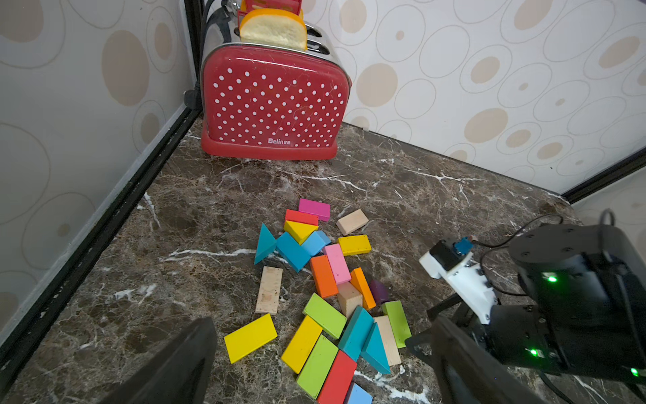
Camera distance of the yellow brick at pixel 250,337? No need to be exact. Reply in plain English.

The yellow brick at pixel 250,337 sits about 288 mm away.

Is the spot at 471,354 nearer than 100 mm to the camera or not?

yes

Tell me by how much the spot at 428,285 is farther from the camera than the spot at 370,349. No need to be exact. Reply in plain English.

I'd say 113 mm.

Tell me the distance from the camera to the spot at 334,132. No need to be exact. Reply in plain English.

I'd estimate 462 mm.

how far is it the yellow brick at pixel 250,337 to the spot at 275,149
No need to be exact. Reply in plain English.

Around 308 mm, point to point.

